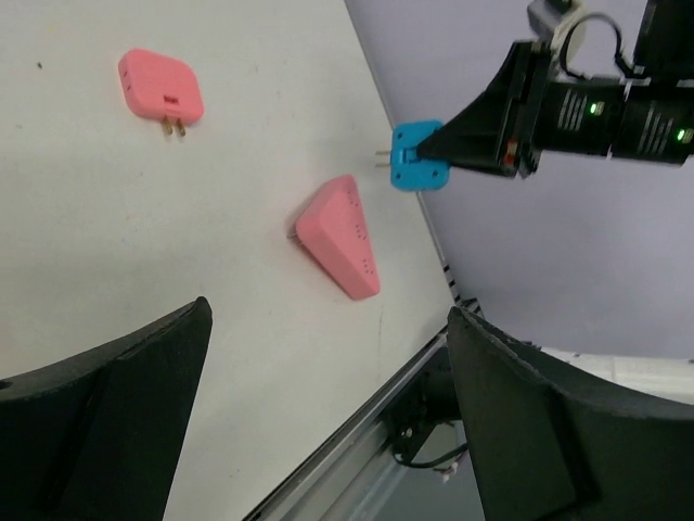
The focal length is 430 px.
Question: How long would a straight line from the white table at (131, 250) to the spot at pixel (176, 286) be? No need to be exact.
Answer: The vector from the white table at (131, 250) to the spot at pixel (176, 286) has a length of 0.04 m.

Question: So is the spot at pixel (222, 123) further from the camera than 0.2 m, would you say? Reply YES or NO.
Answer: YES

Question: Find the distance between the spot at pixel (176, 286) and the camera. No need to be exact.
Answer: From where the picture was taken, the spot at pixel (176, 286) is about 0.34 m away.

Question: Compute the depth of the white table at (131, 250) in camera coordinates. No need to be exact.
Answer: The white table at (131, 250) has a depth from the camera of 0.32 m.

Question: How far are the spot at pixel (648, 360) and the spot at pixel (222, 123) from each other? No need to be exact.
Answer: Taking depth into account, the spot at pixel (648, 360) and the spot at pixel (222, 123) are 0.50 m apart.

